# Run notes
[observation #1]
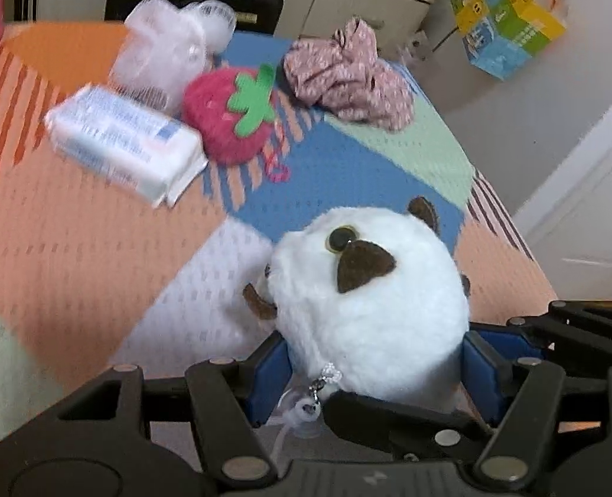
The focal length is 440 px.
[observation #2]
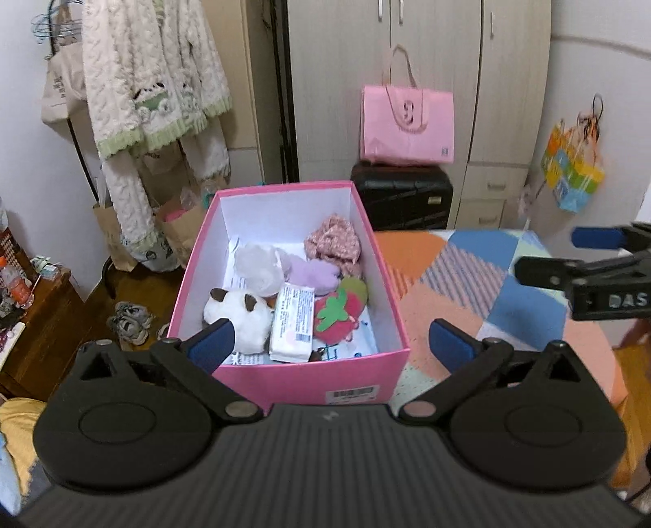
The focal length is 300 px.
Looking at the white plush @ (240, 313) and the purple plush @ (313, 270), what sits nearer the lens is the white plush.
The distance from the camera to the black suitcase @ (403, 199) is 96.7 centimeters.
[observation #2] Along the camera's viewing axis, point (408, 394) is 29.2 centimeters out.
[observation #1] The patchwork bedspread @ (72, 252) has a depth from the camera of 18.5 centimeters.
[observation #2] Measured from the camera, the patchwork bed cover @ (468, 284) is 41.3 centimeters away.
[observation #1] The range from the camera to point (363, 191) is 27.2 centimeters.
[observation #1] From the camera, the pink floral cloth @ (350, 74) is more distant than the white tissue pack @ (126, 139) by 7.1 centimeters.
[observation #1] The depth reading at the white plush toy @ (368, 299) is 13.0 centimeters.
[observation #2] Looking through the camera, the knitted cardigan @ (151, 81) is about 62.8 centimeters away.
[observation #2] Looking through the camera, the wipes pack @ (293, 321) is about 30.9 centimeters away.
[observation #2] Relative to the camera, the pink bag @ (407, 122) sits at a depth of 90.9 centimeters.
